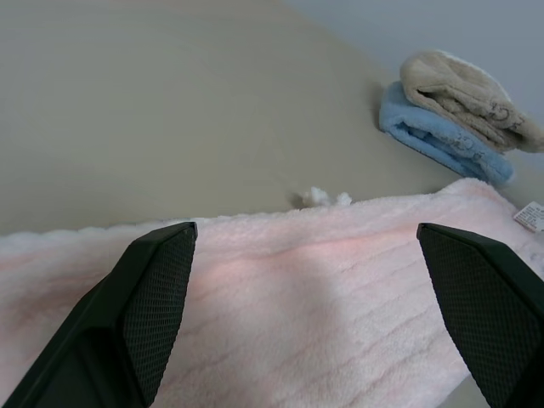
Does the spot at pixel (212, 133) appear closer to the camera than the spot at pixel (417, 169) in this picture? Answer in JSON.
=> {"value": true}
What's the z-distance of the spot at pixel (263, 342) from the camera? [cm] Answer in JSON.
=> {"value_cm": 13.1}
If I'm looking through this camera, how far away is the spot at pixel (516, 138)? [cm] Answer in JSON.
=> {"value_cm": 34.2}
